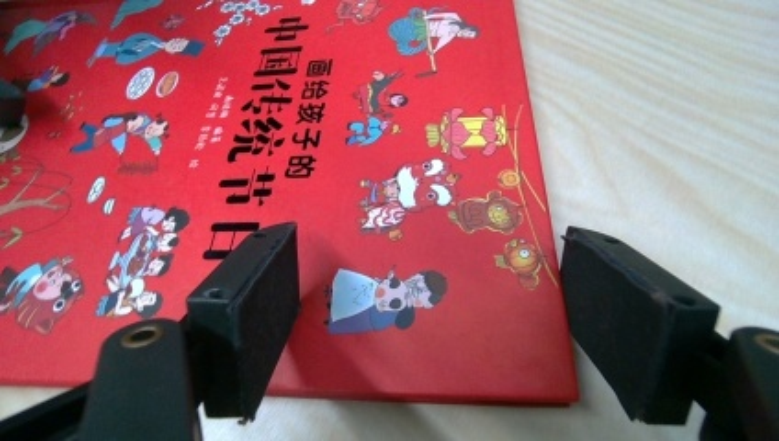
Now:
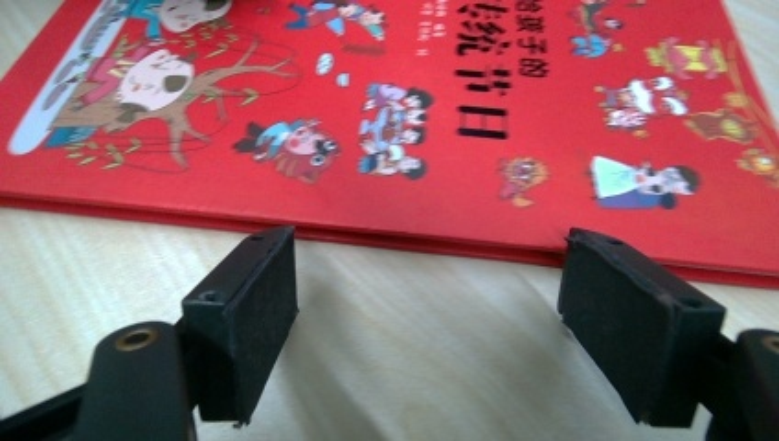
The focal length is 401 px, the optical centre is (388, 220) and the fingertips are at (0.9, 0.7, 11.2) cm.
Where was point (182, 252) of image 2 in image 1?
out of view
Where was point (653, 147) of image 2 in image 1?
[404, 251]
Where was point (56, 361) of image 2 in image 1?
out of view
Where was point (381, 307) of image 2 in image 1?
out of view
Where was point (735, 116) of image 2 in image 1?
[504, 200]
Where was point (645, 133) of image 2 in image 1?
[400, 233]
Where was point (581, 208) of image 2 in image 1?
[309, 337]
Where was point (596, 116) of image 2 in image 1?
[352, 218]
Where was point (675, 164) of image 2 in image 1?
[424, 269]
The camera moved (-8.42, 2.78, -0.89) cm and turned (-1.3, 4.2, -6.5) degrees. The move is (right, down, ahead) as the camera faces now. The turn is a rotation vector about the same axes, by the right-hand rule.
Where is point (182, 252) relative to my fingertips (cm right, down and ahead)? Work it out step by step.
Match in image 1: out of view, so can't triangulate
Estimated depth ≈ 11.3 cm
Right of the camera = (x - centre x) × depth / focal length = (182 - 388) × 11.3 / 401 = -5.8 cm
Down from the camera = (y - centre y) × depth / focal length = (252 - 220) × 11.3 / 401 = 0.9 cm
Offset = (right, down, depth) - fingertips = (-5.8, 0.9, 11.3) - (0.9, 0.7, 11.2) = (-6.7, 0.2, 0.1) cm
Between the fingers? no
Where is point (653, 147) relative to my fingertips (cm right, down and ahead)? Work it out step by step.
Match in image 1: (404, 251)
Lens distortion: small
Corrected for the turn = (404, 251) rotated by (1.3, -4.2, 6.5) degrees = (372, 242)
Disparity in x = 372 - 653 = -281 px
Pixels from centre = 372 - 388 = -16 px
Depth = (focal length × move right - pixels from centre × move ahead) / disparity = (401 × (-8.42) - (-16) × (-0.89)) / (-281) = (-3376.42 - 14.24) / (-281) = -3390.66 / (-281) = 12.1 cm
Right of the camera = (x - centre x) × depth / focal length = (653 - 388) × 12.1 / 401 = 8.0 cm
Down from the camera = (y - centre y) × depth / focal length = (147 - 220) × 12.1 / 401 = -2.2 cm
Offset = (right, down, depth) - fingertips = (8.0, -2.2, 12.1) - (0.9, 0.7, 11.2) = (7.1, -2.9, 0.9) cm
Between the fingers? no
